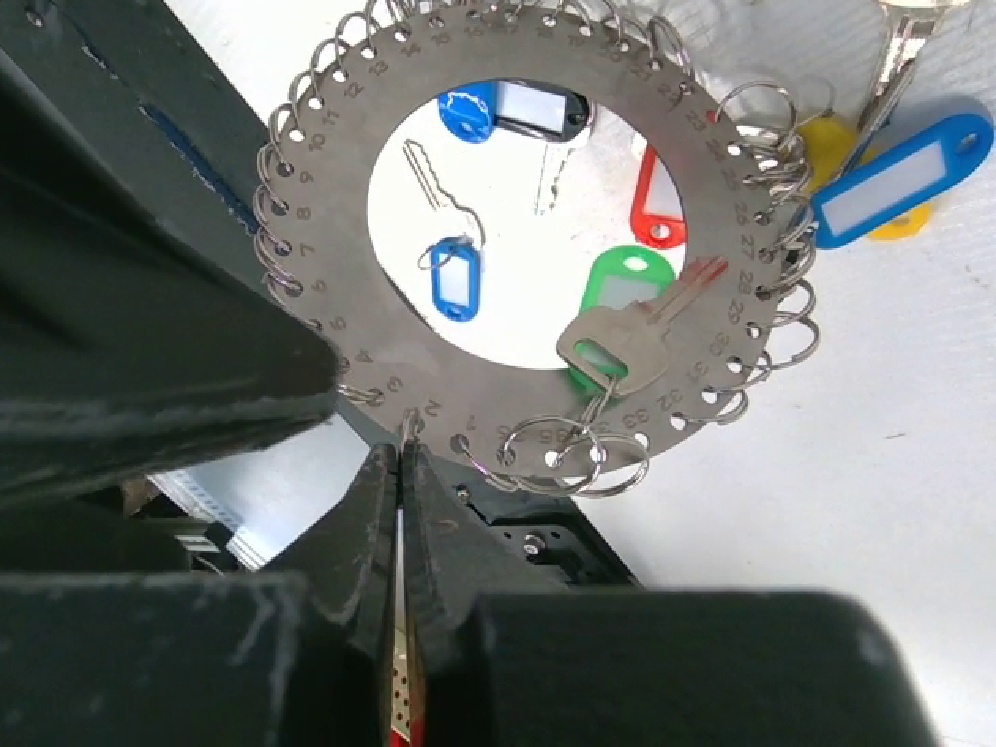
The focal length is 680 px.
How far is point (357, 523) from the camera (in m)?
0.10
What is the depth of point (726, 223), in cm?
18.6
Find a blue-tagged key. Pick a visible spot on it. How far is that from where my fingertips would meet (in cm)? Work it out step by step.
Where the fingertips would meet: pixel (400, 455), depth ≈ 14.9 cm
Blue-tagged key: pixel (938, 158), depth ≈ 18.1 cm
Ahead = object depth - fingertip depth = 18.1 - 14.9 = 3.2 cm
Right of the fingertips ≈ 14.4 cm
Down from the fingertips ≈ -7.5 cm
Total distance = √(ahead² + right² + down²) = √(3.2² + 14.4² + (-7.5)²) = 16.5 cm
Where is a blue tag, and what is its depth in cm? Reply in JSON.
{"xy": [453, 258], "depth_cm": 30.1}
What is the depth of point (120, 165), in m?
0.37
